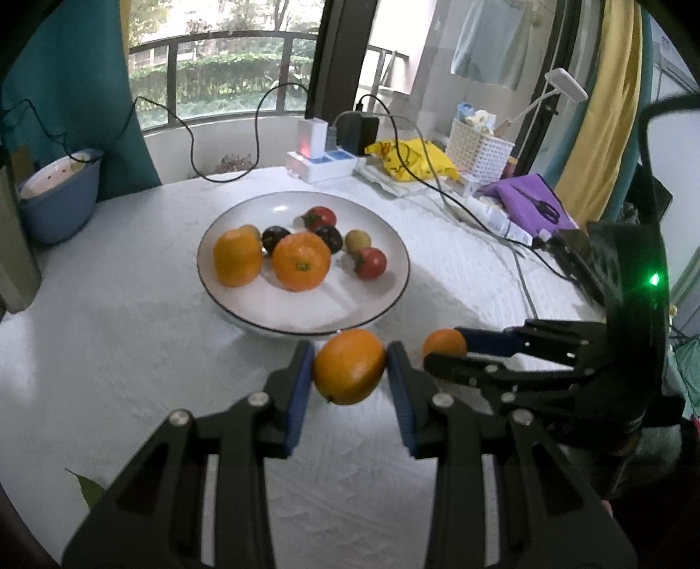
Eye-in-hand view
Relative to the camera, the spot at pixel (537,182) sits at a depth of 43.2 centimeters.
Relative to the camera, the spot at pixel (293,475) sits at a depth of 12.1 centimeters.
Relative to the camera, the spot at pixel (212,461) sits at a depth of 11.4 centimeters.
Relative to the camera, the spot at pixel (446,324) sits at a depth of 21.8 centimeters.
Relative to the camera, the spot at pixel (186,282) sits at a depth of 19.9 centimeters.
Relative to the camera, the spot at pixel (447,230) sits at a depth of 32.7 centimeters.
